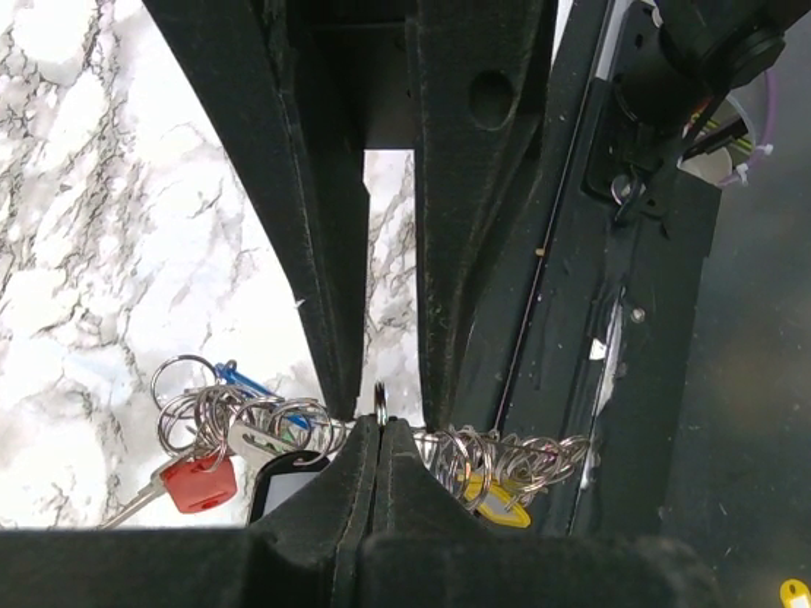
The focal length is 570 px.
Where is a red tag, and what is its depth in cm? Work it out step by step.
Position in the image: (198, 490)
Opposite edges: (170, 493), (233, 473)
Span in the image = √((233 - 170)² + (493 - 473)²) = 66 px
True span ≈ 2.1 cm
Depth = focal length × true span / span in the image = 570 × 2.1 / 66 = 18.1 cm
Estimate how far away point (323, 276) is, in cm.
12.3
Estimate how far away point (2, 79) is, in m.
0.362
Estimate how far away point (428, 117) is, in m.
0.099
